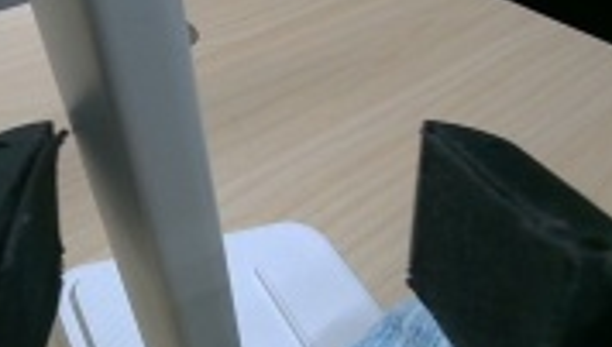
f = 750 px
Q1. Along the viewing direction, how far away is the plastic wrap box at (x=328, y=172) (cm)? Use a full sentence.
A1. The camera can't see the plastic wrap box from here.

